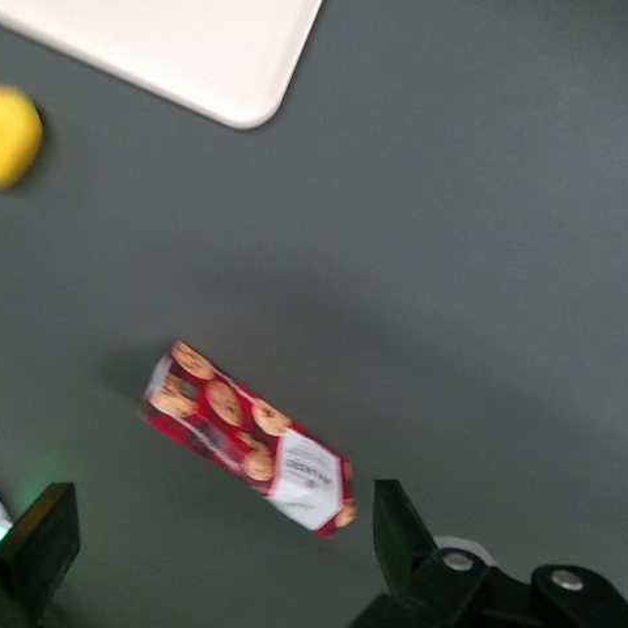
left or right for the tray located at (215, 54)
Left.
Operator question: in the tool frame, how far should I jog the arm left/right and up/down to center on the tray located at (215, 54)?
Left 0.9 in, up 9.2 in.
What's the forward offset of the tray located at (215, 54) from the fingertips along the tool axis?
12.3 in.
